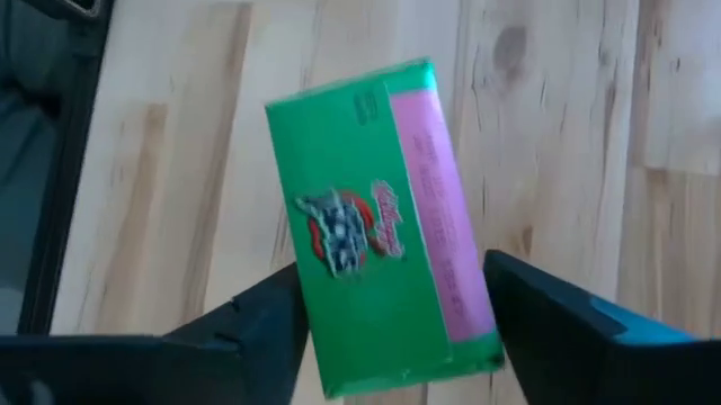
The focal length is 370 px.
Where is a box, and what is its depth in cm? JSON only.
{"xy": [394, 282], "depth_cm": 7.9}
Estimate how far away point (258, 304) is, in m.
0.070
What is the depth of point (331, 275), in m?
0.082
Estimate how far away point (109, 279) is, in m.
0.217
